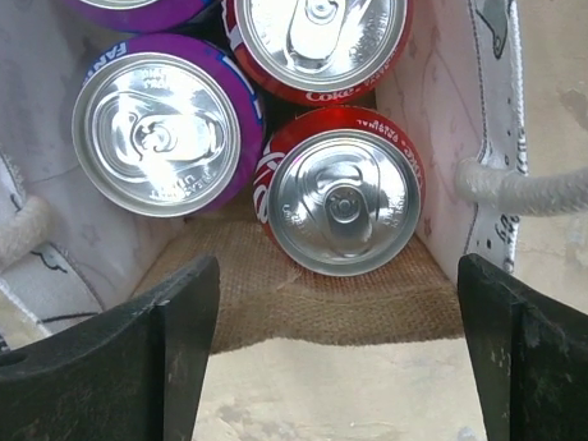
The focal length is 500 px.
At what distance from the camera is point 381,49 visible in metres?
0.159

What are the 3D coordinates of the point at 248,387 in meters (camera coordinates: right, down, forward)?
(-0.029, 0.110, 0.335)

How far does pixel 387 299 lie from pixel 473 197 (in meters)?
0.044

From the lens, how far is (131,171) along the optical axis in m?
0.172

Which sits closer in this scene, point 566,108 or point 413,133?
point 413,133

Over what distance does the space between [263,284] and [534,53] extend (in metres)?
0.209

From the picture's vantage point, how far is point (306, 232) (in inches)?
6.95

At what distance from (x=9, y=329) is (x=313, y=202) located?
24.2cm

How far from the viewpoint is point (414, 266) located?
0.183m

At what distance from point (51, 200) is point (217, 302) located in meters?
0.070

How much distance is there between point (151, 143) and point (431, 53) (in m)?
0.099

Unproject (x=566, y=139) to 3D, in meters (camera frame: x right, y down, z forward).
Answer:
(0.163, -0.048, 0.284)

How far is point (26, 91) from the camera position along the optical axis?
178 millimetres

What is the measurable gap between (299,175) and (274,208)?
0.048 feet

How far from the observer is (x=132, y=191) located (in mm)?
174

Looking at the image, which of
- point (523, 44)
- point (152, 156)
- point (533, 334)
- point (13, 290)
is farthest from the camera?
point (523, 44)

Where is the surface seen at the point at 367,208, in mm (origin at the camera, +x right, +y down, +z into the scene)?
(26, -4, 174)

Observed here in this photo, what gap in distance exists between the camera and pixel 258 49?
0.525 ft

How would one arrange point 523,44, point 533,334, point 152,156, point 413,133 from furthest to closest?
1. point 523,44
2. point 413,133
3. point 152,156
4. point 533,334

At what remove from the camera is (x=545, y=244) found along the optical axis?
0.305m

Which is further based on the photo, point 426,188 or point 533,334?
point 426,188

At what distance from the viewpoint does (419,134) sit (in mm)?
192

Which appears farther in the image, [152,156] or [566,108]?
[566,108]
